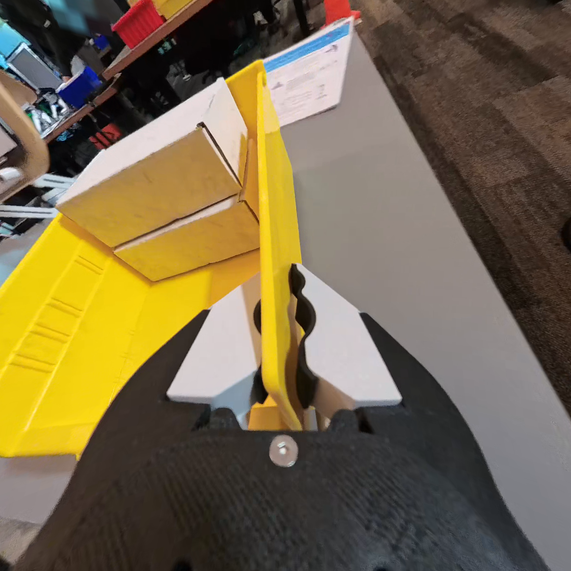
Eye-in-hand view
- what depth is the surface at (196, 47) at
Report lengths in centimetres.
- About 148.3 cm
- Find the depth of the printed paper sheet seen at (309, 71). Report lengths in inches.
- About 16.2 in
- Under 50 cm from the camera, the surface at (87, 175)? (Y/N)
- Y
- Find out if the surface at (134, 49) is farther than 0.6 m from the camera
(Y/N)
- Y
